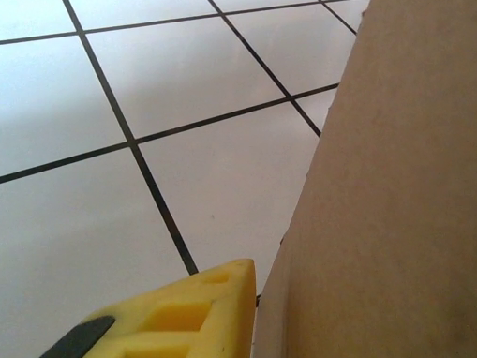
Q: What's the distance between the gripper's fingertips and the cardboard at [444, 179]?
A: Something like 56 mm.
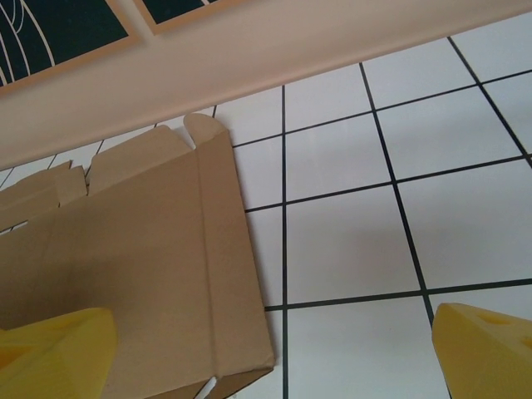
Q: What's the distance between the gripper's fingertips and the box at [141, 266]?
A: Something like 268 mm.
